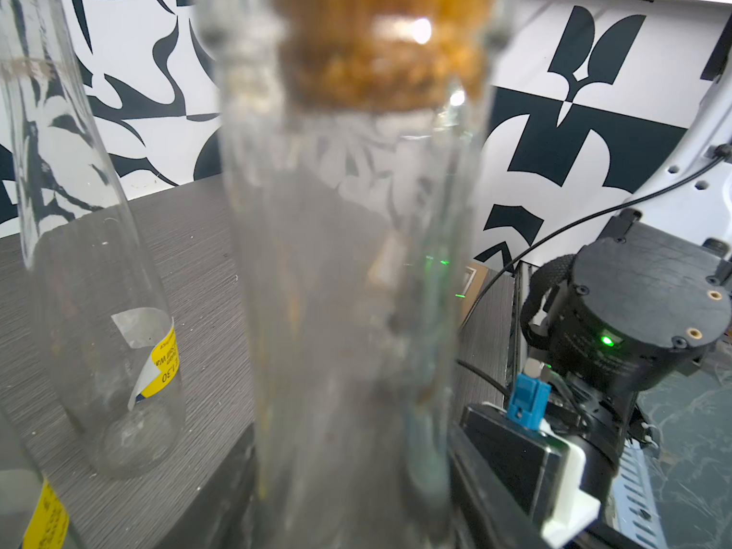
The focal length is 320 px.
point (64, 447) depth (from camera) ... 26.1 cm
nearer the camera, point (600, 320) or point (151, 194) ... point (600, 320)
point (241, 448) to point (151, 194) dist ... 70.0 cm
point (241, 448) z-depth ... 8.1 cm
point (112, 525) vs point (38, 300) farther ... point (112, 525)
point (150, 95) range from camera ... 58.3 cm
